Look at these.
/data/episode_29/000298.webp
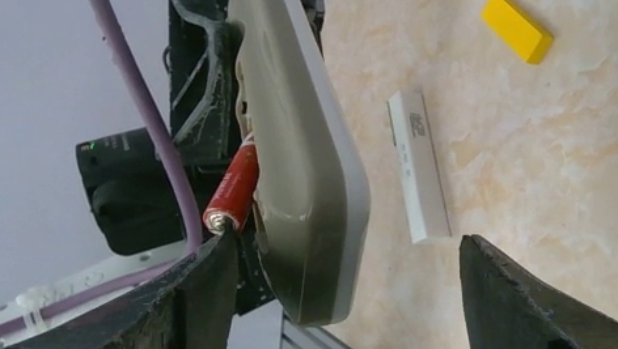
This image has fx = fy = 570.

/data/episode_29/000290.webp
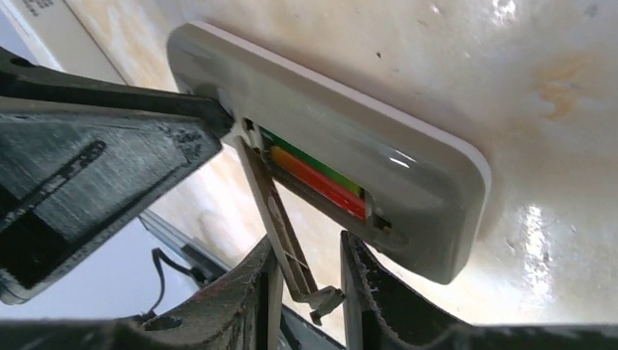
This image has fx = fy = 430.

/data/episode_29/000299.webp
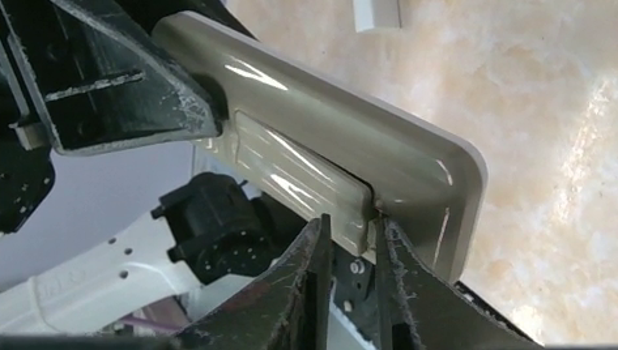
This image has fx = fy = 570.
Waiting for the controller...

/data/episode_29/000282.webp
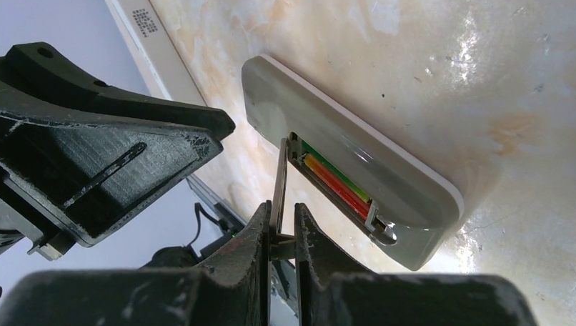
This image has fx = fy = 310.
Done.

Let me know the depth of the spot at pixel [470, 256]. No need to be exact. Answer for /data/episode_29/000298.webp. The spot at pixel [470, 256] is at a depth of 13 cm.
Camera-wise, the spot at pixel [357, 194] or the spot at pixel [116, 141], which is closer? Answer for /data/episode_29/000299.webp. The spot at pixel [357, 194] and the spot at pixel [116, 141] differ in depth, and the closer of them is the spot at pixel [357, 194].
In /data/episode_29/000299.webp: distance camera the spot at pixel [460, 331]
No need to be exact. From the lens, the spot at pixel [460, 331] is about 8 cm away.
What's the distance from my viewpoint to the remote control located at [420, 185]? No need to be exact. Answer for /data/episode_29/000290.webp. The distance from the camera to the remote control located at [420, 185] comes out to 10 cm.
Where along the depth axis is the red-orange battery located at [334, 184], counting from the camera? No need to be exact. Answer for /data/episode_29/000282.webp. From the lens, the red-orange battery located at [334, 184] is about 14 cm away.
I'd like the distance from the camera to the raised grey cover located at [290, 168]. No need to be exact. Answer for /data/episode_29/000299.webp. The scene depth at the raised grey cover located at [290, 168] is 17 cm.
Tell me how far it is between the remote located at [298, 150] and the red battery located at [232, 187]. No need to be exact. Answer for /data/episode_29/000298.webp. The vector from the remote located at [298, 150] to the red battery located at [232, 187] has a length of 3 cm.
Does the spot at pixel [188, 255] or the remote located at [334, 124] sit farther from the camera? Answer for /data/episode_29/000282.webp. As for the spot at pixel [188, 255] and the remote located at [334, 124], the farther away is the spot at pixel [188, 255].
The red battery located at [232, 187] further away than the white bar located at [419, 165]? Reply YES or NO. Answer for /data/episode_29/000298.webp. NO.
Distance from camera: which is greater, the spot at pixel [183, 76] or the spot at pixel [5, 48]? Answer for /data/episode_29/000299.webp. Seen from the camera, of the spot at pixel [183, 76] and the spot at pixel [5, 48] the further one is the spot at pixel [5, 48].
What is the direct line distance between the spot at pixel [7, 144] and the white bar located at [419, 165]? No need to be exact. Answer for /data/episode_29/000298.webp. Going straight from the spot at pixel [7, 144] to the white bar located at [419, 165] covers 49 cm.
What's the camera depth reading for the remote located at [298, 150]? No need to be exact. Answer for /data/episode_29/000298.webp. Measured from the camera, the remote located at [298, 150] is 13 cm away.
